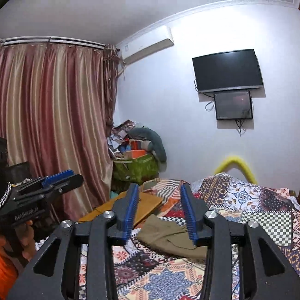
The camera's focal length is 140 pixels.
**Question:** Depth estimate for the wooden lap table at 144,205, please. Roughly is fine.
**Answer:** Looking through the camera, the wooden lap table at 144,205 is about 0.9 m away.

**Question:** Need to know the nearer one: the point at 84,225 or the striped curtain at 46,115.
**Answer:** Checking the point at 84,225 against the striped curtain at 46,115, the one with less depth is the point at 84,225.

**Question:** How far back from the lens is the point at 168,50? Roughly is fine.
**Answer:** The z-distance from the camera to the point at 168,50 is 1.6 m.

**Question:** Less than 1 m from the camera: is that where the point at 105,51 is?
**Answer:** no

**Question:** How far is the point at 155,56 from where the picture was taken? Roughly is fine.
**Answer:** Relative to the camera, the point at 155,56 sits at a depth of 1.7 m.

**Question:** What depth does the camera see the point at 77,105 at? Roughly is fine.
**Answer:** The point at 77,105 appears at a camera distance of 1.6 m.

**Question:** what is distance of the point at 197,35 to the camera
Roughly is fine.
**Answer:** In this image, the depth of the point at 197,35 is roughly 1.3 m.

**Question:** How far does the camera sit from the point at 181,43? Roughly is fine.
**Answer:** The depth at the point at 181,43 is 1.4 m.

